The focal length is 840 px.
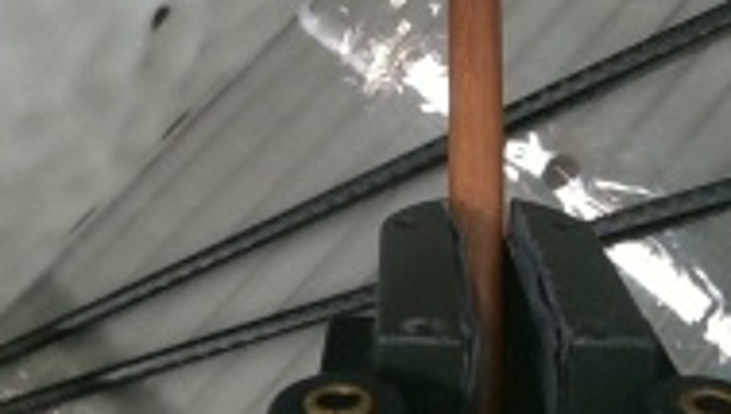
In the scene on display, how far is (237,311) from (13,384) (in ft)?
0.171

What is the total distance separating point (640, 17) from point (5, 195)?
5.58 inches

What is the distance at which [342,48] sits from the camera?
0.199 m

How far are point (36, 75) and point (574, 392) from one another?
124mm

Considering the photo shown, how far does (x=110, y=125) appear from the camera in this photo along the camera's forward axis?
18.2cm

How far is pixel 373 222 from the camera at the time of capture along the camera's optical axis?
0.604 feet

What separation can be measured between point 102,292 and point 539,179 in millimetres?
100

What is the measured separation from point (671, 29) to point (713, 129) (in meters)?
0.024

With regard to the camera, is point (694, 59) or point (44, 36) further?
point (694, 59)

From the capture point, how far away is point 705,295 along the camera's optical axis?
6.59 inches

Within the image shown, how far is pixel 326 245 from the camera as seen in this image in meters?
0.184

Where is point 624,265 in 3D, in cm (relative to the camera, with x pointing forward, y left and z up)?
(17.2, -5.4, -1.2)

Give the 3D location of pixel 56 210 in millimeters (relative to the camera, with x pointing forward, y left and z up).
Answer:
(187, 68, -1)

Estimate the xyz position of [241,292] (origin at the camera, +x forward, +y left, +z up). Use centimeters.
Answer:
(18.4, 2.7, -1.8)

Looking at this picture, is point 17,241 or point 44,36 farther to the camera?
point 17,241

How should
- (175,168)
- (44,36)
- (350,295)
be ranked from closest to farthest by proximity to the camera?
(44,36) → (350,295) → (175,168)

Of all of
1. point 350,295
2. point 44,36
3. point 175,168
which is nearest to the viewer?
point 44,36

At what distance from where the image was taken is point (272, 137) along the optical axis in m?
0.196

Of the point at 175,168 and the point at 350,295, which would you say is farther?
the point at 175,168

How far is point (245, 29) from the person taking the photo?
0.195 m

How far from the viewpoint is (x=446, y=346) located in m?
0.071

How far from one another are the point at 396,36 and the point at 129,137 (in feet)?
0.214

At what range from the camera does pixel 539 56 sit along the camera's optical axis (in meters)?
0.190
